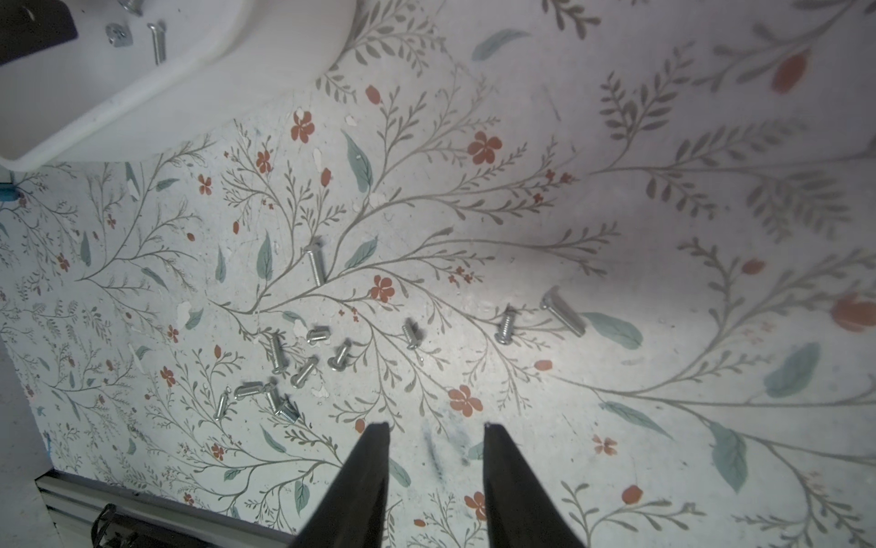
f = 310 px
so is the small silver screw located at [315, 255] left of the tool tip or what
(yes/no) yes
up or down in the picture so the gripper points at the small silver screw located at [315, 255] up
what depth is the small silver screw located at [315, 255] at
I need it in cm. ~18.1 centimetres
